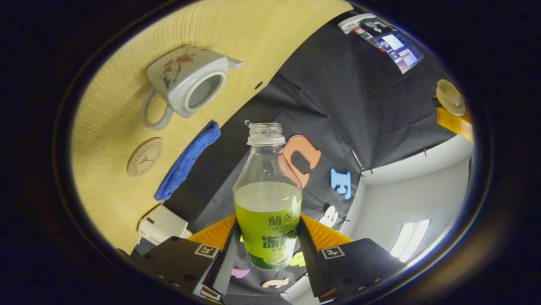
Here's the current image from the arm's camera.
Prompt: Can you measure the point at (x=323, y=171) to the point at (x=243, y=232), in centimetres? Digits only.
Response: 99.3

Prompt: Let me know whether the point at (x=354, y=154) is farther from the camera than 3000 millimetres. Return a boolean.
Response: False

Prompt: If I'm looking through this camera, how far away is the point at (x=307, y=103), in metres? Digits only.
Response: 0.969

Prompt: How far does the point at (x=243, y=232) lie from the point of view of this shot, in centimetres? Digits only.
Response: 10.8

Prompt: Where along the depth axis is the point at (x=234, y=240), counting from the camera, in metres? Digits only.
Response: 0.091

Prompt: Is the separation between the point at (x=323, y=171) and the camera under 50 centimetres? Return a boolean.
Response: False

